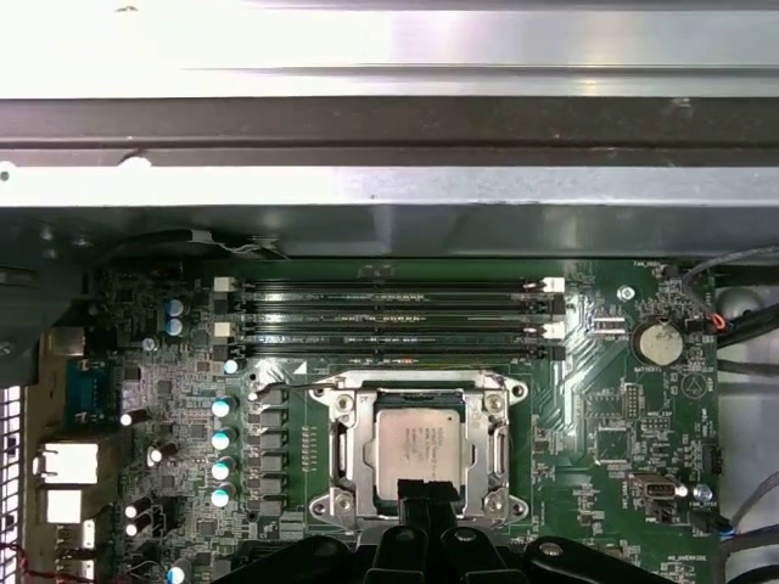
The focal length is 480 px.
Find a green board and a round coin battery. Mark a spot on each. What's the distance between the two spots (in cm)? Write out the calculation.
Green board: at (609, 415), depth ≈ 22.8 cm
Round coin battery: at (657, 344), depth ≈ 22.3 cm
Offset across the image ≈ 4.0 cm
Depth offset = 22.8 − 22.3 = 0.5 cm
Total distance = √(offset across the image² + depth offset²) = √(4.0² + 0.5²) = 4.0 cm
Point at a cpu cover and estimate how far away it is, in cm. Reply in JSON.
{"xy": [347, 451], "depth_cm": 22.2}
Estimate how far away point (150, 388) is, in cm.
23.1
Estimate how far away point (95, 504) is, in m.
0.21
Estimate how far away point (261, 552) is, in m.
0.23
